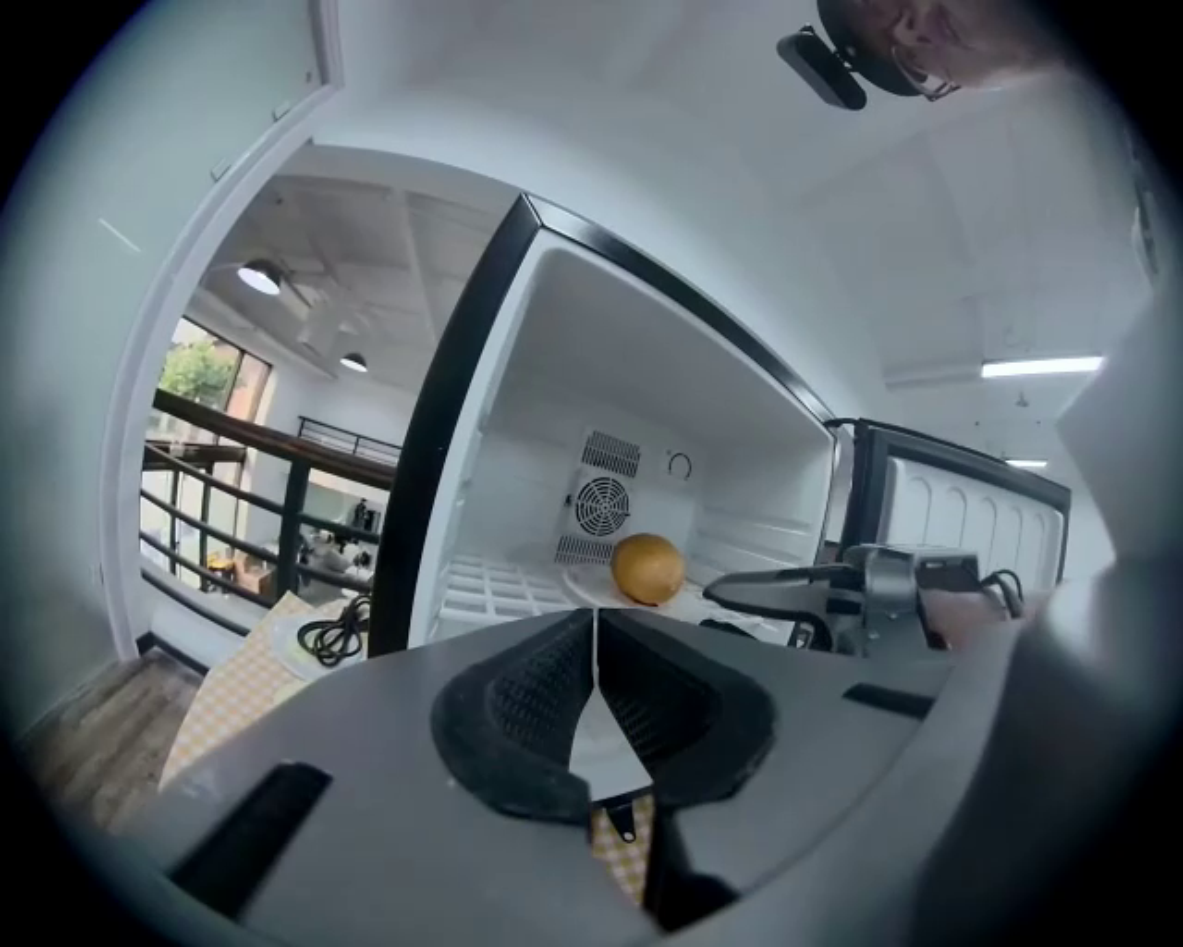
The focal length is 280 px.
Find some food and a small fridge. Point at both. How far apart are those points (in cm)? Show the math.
Food: pixel (647, 563), depth ≈ 25.1 cm
Small fridge: pixel (594, 405), depth ≈ 37.7 cm
Difference across the image ≈ 18.4 cm
Depth difference = 37.7 - 25.1 = 12.6 cm
Straight-line distance = √(difference across the image² + depth difference²) = √(18.4² + 12.6²) = 22.3 cm
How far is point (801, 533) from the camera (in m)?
0.290
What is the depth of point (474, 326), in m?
0.124
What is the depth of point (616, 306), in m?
0.187
